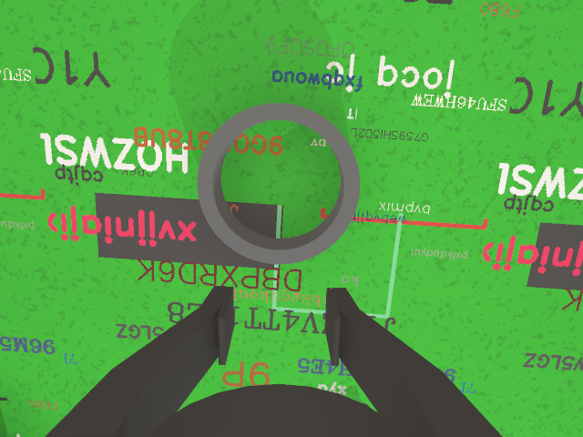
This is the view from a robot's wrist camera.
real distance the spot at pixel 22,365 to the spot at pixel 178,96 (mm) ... 228
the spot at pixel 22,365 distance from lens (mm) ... 299
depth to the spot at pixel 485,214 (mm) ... 261
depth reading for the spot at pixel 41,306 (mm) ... 286
